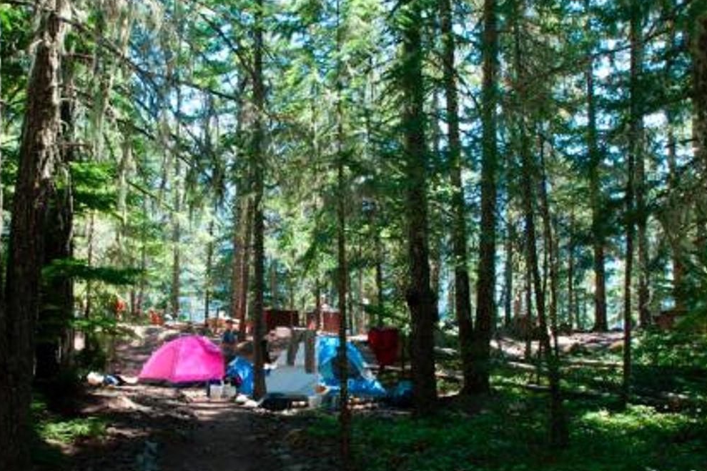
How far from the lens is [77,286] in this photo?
63.5ft

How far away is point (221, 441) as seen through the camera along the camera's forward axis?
10.9 meters

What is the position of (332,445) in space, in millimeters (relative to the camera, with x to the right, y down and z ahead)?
(-337, 3122, 10289)

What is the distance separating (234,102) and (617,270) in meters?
25.9

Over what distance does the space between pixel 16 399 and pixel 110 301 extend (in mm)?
6171

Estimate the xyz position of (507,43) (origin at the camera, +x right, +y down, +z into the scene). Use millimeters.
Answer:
(2681, -3455, 13733)

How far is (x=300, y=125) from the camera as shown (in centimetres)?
800

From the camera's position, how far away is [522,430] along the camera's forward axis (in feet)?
37.2

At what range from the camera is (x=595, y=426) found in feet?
39.8

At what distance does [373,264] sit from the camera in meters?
12.8

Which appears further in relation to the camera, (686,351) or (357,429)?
(686,351)

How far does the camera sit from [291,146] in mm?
8143

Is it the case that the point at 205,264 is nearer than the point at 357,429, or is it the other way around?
the point at 357,429

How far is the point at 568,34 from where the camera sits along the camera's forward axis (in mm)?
12395

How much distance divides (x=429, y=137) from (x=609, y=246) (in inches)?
216

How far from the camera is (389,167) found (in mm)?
9469

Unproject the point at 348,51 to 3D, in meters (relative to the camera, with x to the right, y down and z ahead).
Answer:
(-0.11, -2.24, 8.86)

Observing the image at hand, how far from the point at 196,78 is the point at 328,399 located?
8171mm

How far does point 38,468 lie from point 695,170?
8.05 m

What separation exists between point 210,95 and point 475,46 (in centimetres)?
651

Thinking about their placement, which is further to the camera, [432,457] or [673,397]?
[673,397]

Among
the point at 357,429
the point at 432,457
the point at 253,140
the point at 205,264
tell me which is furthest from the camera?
the point at 205,264

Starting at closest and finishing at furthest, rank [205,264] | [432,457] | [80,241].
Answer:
1. [432,457]
2. [80,241]
3. [205,264]
